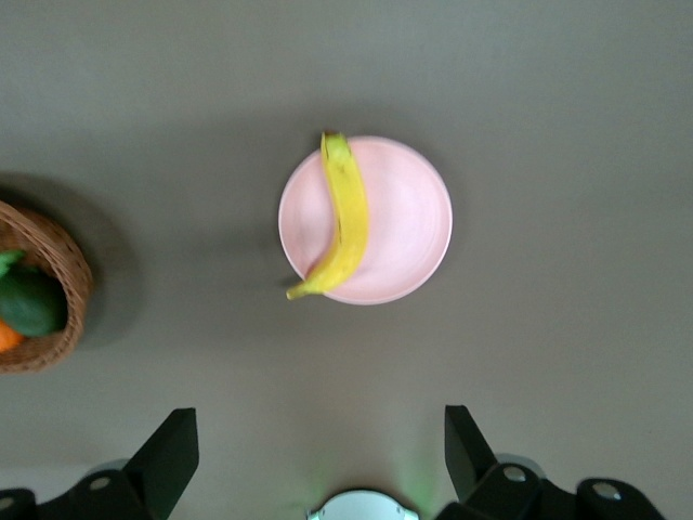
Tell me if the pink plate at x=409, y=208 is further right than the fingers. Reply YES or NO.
YES

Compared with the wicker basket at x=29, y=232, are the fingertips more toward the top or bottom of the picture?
bottom

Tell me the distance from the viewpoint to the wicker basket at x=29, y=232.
0.446 metres

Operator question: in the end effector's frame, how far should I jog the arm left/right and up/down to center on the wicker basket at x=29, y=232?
left by 0.330 metres, up by 0.058 metres

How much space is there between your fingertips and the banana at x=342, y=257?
0.326 metres

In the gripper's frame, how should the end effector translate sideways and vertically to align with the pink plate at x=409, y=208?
right by 0.084 metres, up by 0.083 metres

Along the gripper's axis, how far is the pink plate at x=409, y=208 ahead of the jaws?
0.332 metres

